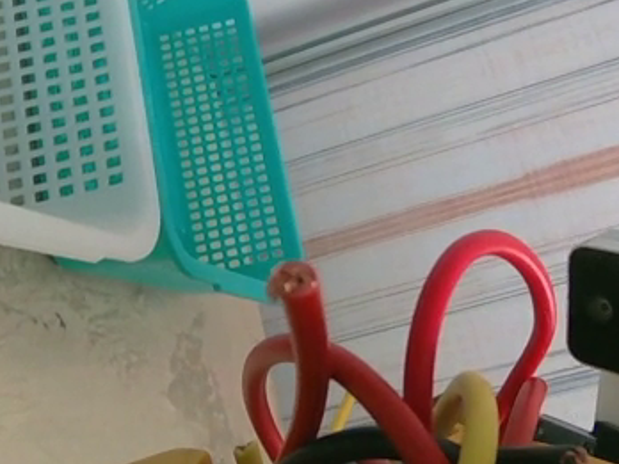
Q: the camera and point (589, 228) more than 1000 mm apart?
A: nope
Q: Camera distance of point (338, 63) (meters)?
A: 0.90 m
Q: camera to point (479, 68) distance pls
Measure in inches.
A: 34 in
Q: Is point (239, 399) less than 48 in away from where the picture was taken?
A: yep
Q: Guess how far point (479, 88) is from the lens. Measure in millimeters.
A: 849 mm
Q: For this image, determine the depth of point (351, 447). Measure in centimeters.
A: 9 cm
